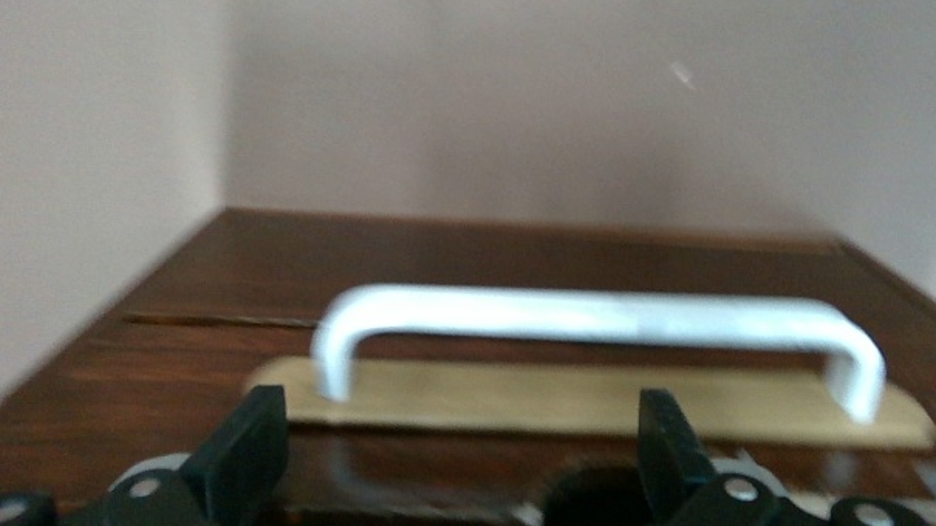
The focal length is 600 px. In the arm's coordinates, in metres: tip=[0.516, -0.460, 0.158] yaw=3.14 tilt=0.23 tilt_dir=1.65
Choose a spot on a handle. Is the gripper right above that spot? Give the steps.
Handle: at (799, 325)
Going straight down, the gripper lands at: (463, 392)
Offset right in the image: about 0.098 m
Offset up in the image: about 0.019 m
Image right, in the arm's axes = (cos(yaw), sin(yaw)) = (cos(3.14), sin(3.14)) = (-1.000, 0.002)
Image up, in the arm's axes = (-sin(yaw), cos(yaw)) = (-0.002, -1.000)
Move = offset right * image right + offset up * image up = 0.098 * (-1.000, 0.002) + 0.019 * (-0.002, -1.000) = (-0.098, -0.019) m
Target = tip + move = (0.516, -0.460) + (-0.098, -0.019) = (0.418, -0.479) m
Distance to move = sqrt((-0.098)^2 + (-0.019)^2) = 0.100 m
Lined up (within 0.02 m)? 0.100 >= 0.02, so no
